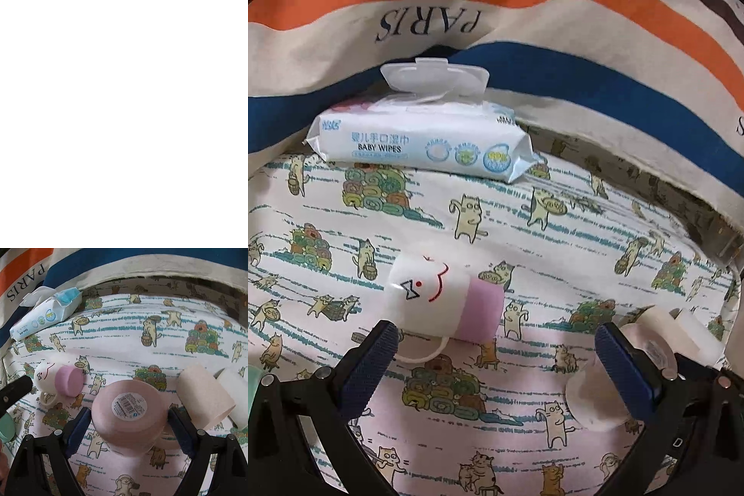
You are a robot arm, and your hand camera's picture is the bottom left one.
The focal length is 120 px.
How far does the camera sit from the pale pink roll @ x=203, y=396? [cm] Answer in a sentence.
In camera coordinates, the pale pink roll @ x=203, y=396 has a depth of 14.0 cm.
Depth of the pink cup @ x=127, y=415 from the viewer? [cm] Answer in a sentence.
In camera coordinates, the pink cup @ x=127, y=415 has a depth of 10.2 cm.
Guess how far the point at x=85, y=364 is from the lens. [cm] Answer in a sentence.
The estimated depth of the point at x=85, y=364 from the camera is 26.3 cm.
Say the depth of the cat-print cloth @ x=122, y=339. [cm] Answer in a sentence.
From where the picture was taken, the cat-print cloth @ x=122, y=339 is about 20.5 cm away.
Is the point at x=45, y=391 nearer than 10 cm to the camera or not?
no
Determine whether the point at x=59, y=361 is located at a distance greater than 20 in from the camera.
no
